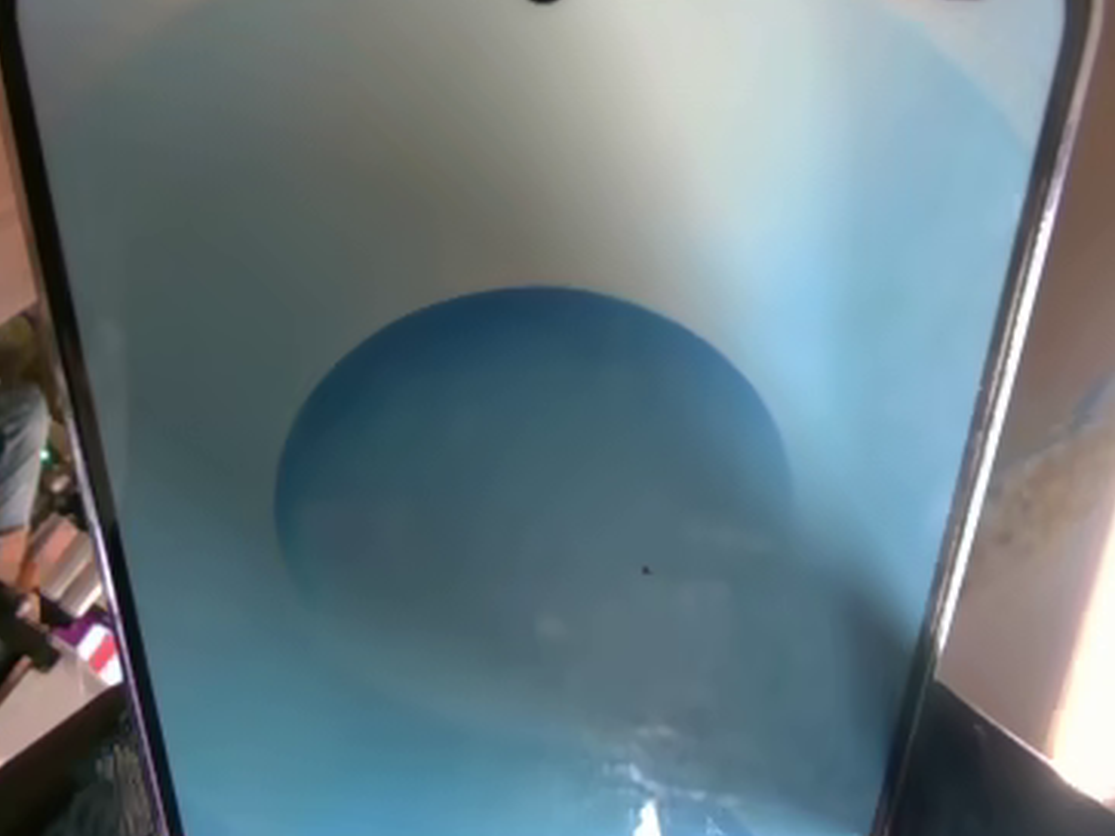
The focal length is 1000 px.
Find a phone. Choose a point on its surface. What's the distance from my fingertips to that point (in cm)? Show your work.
Where the fingertips would meet: pixel (523, 734), depth ≈ 9.5 cm
Phone: pixel (542, 173), depth ≈ 6.6 cm
Ahead = object depth - fingertip depth = 6.6 - 9.5 = -2.9 cm
Right of the fingertips ≈ 0.2 cm
Down from the fingertips ≈ -4.7 cm
Total distance = sqrt(ahead^2 + right^2 + down^2) = sqrt((-2.9)^2 + 0.2^2 + (-4.7)^2) = 5.5 cm
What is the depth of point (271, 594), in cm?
7.9
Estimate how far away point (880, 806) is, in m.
0.09
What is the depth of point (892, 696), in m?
0.08
